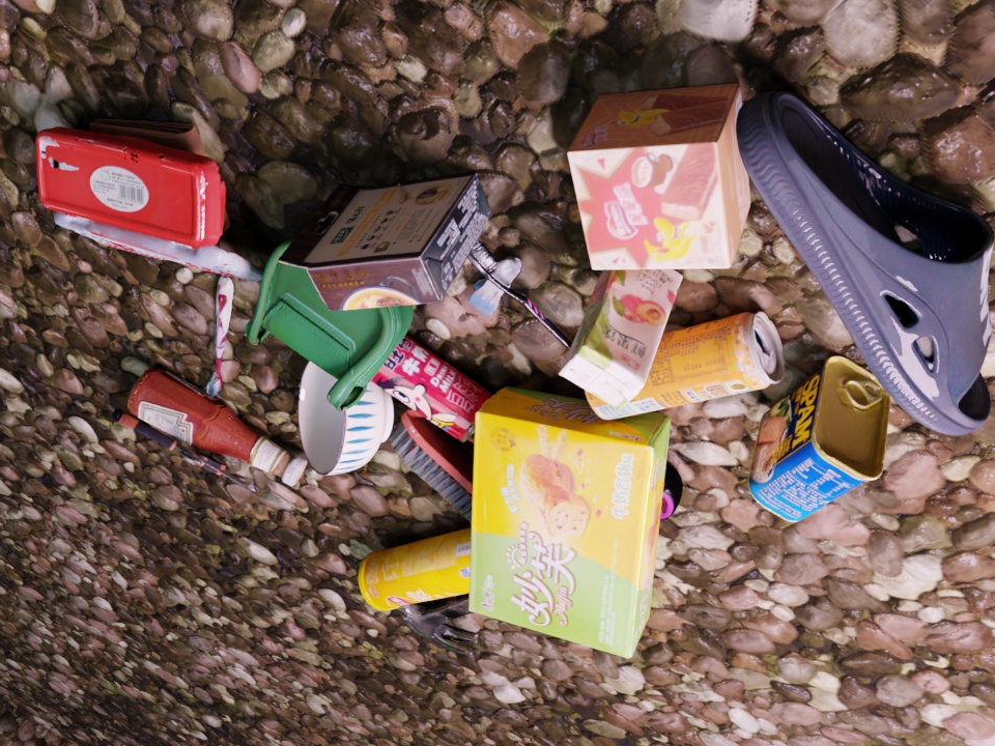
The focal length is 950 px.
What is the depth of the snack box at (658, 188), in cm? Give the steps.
Endpoints: (659, 89), (658, 269)
Actual size ≈ 11.8 cm
Apparent size = √((659 − 658)² + (269 − 89)²) = 180 px
Depth = focal length × actual size ÷ apparent size = 950 × 11.8 ÷ 180 = 62.3 cm
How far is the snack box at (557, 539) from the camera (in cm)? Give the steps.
Endpoints: (569, 397), (569, 642)
Actual size ≈ 21.6 cm
Apparent size = 642 − 397 = 245 px
Depth = focal length × actual size ÷ apparent size = 950 × 21.6 ÷ 245 = 83.8 cm
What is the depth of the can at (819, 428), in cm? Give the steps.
Endpoints: (756, 501), (884, 389)
Actual size ≈ 12.7 cm
Apparent size = √((884 − 756)² + (501 − 389)²) = 170 px
Depth = focal length × actual size ÷ apparent size = 950 × 12.7 ÷ 170 = 71.0 cm
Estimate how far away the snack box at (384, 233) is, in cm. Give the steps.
Endpoints: (281, 255), (480, 236)
Actual size ≈ 15.3 cm
Apparent size = √((480 − 281)² + (255 − 236)²) = 200 px
Depth = focal length × actual size ÷ apparent size = 950 × 15.3 ÷ 200 = 72.7 cm
